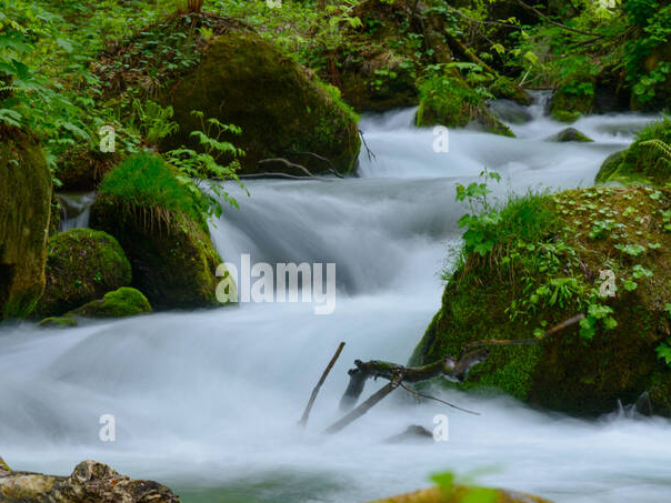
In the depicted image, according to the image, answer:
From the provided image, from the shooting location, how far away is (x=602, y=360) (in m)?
7.92

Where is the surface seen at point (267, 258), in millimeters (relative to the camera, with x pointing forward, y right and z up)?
(11532, -845, -91)

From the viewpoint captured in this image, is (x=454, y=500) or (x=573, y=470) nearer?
(x=454, y=500)

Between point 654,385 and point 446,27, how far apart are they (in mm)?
11948

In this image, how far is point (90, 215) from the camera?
10.6 metres

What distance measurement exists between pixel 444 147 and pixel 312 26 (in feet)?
14.1

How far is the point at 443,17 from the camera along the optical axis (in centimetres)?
1861

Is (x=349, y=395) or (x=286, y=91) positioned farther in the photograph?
(x=286, y=91)

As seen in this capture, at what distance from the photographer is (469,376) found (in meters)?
8.20

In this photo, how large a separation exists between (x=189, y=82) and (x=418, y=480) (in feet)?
26.7

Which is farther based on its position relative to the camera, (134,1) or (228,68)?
(134,1)

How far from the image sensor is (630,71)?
55.5ft

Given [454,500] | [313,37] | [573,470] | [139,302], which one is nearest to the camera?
[454,500]

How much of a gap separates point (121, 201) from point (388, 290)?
336 centimetres

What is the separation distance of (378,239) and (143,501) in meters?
8.66

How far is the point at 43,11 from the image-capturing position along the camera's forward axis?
10059mm

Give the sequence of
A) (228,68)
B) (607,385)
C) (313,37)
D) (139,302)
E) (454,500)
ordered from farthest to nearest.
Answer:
1. (313,37)
2. (228,68)
3. (139,302)
4. (607,385)
5. (454,500)

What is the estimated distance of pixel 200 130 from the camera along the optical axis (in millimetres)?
12747

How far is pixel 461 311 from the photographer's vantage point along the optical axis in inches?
326

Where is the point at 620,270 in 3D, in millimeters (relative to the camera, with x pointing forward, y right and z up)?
(8009, 2355, -171)

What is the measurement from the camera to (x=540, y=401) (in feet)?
26.2

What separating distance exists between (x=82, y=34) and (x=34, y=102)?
6.44 meters

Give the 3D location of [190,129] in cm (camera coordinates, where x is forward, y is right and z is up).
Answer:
(1278, -196, 163)
